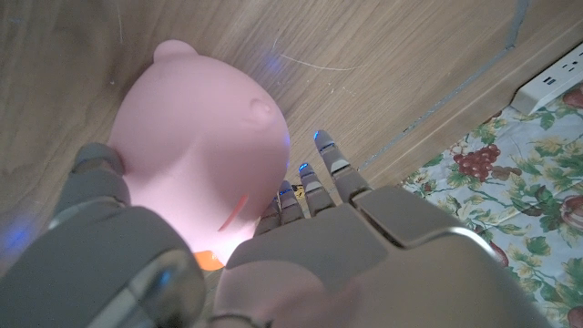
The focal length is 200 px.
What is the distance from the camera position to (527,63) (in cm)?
40.2

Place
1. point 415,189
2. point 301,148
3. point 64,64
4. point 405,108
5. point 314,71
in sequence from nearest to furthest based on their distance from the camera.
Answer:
point 64,64, point 314,71, point 301,148, point 405,108, point 415,189

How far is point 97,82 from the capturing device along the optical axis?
0.148 m

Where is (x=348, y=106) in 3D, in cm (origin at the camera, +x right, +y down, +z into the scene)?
(8.3, -7.7, 27.4)

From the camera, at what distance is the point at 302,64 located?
205 millimetres

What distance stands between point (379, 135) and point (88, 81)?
373mm

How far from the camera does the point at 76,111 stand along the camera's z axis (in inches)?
6.09

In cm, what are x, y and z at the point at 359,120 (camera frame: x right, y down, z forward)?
(10.9, -6.7, 30.8)

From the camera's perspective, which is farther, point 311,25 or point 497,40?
point 497,40

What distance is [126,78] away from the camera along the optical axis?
153 mm

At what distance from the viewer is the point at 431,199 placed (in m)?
0.561

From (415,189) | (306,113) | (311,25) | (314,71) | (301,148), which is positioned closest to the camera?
(311,25)

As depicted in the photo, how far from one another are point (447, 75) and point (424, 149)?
0.222m

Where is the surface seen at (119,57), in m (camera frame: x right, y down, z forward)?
(-0.117, -0.072, 0.143)

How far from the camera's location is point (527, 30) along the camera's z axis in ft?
1.057

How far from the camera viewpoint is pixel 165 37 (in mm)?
146

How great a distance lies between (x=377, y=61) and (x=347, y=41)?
57mm

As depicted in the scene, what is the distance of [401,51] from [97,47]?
0.291m

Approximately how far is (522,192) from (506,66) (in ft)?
0.877

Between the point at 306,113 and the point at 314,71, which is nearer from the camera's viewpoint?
the point at 314,71

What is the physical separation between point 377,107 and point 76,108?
0.331 m

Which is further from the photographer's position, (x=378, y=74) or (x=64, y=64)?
(x=378, y=74)

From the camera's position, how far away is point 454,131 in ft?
1.620
